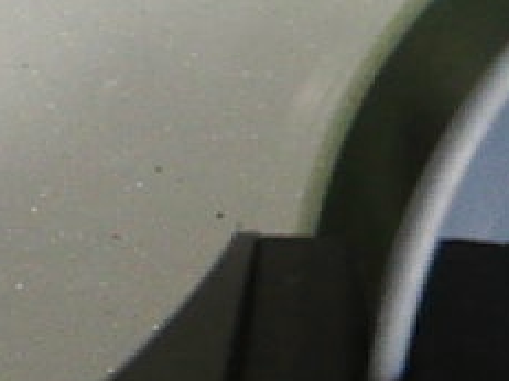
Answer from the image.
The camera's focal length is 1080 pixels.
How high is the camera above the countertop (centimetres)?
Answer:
Around 20.0 cm.
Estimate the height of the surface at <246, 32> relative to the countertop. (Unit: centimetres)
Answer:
Around 0.0 cm.
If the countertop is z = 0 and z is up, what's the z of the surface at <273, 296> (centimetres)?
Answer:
Around 9.6 cm.
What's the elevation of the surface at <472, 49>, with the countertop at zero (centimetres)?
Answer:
Around 2.0 cm.
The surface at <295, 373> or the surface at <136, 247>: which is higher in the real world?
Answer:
The surface at <295, 373>.
